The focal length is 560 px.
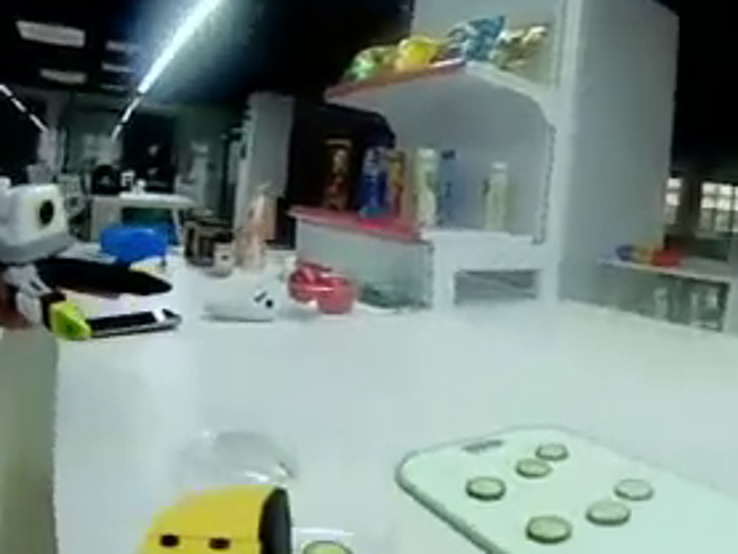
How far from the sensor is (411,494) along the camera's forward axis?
0.427 m

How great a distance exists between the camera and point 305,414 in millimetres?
582

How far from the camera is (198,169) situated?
6757mm

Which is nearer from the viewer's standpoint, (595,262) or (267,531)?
(267,531)

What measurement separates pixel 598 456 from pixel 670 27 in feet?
12.790

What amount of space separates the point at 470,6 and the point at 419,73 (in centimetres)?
47.5

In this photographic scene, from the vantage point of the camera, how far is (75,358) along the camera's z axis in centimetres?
66.6

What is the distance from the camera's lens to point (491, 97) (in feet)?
4.114

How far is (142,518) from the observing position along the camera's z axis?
356mm

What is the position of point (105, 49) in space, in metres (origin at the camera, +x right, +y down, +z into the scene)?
(-3.394, -2.542, 5.911)

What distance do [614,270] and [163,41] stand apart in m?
5.368

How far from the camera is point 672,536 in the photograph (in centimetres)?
33.0

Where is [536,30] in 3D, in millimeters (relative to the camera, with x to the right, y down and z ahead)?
(397, -622, 1271)

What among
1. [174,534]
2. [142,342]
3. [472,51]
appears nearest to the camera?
[174,534]

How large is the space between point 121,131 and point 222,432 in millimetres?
6728

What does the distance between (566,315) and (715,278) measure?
1.687 metres

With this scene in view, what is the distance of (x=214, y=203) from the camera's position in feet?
22.608

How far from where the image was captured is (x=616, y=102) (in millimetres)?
3116

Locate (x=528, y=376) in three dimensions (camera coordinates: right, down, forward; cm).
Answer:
(21.4, 13.9, 74.2)

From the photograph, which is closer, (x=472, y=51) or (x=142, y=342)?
(x=142, y=342)

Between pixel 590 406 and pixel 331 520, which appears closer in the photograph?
pixel 331 520

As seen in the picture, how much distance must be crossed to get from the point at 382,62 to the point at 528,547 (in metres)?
1.452

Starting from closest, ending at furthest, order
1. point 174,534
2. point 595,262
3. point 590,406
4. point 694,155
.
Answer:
1. point 174,534
2. point 590,406
3. point 595,262
4. point 694,155
